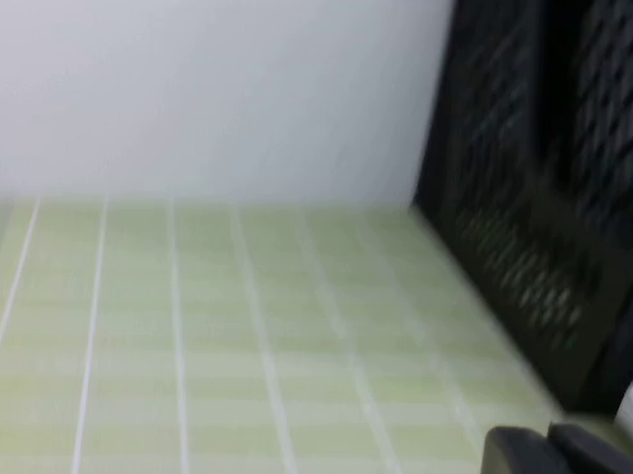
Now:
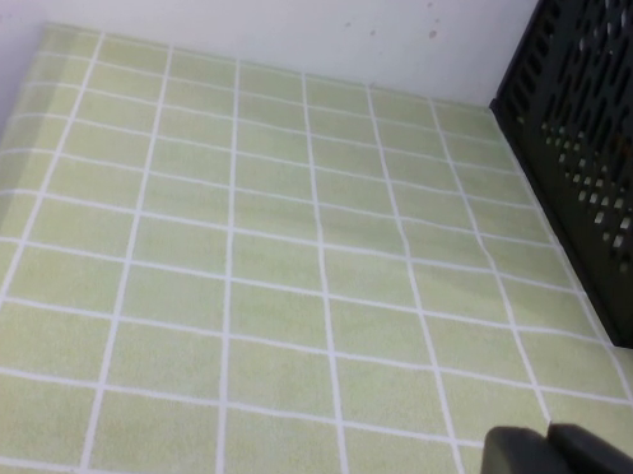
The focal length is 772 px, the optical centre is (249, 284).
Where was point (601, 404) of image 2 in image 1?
out of view
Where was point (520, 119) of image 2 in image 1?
[435, 218]
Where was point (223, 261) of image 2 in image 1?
[177, 401]
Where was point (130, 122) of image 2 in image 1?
[74, 280]
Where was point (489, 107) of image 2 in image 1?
[410, 208]
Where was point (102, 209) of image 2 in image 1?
[54, 370]
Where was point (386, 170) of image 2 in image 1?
[323, 283]
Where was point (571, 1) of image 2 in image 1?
[461, 106]
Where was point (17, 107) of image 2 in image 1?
out of view
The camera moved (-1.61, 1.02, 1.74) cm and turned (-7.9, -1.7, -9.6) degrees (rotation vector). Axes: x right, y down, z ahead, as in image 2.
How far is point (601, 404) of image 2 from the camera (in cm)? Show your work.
Match in image 1: out of view, so can't triangulate
Depth by eye ≈ 33.8 cm
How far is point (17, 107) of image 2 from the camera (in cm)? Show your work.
Match in image 1: out of view, so can't triangulate
Depth by eye ≈ 45.7 cm
